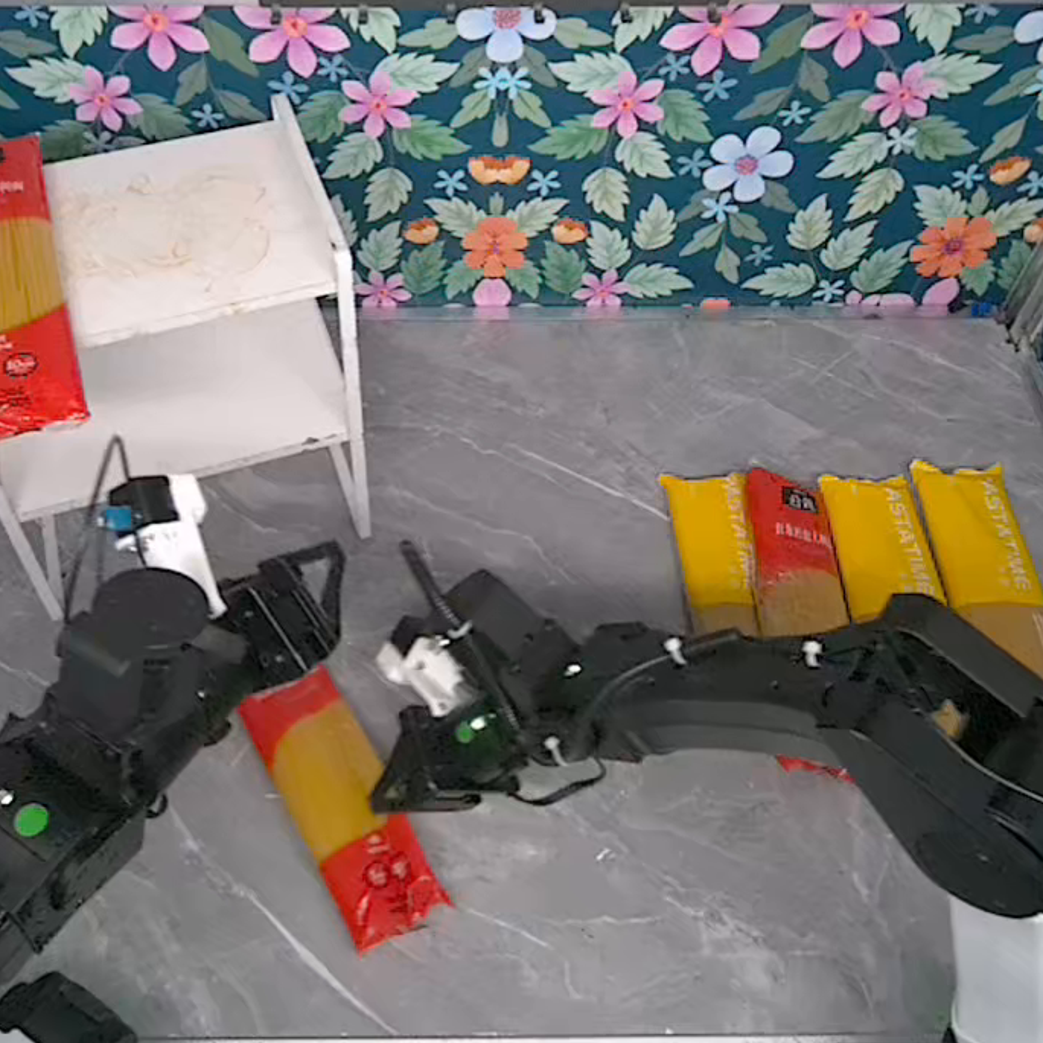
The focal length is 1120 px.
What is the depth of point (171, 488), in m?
0.665
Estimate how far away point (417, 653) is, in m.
0.864
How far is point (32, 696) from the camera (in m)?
0.961
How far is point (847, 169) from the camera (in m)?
1.123
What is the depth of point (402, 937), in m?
0.823
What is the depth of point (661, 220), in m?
1.180
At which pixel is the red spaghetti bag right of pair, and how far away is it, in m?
(6, 344), 0.721 m
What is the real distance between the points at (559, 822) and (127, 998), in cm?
34.8
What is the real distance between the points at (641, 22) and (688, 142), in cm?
14.7
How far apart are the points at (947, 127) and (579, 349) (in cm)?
42.0
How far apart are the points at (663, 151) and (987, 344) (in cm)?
43.5
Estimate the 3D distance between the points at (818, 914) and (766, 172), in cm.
68.7
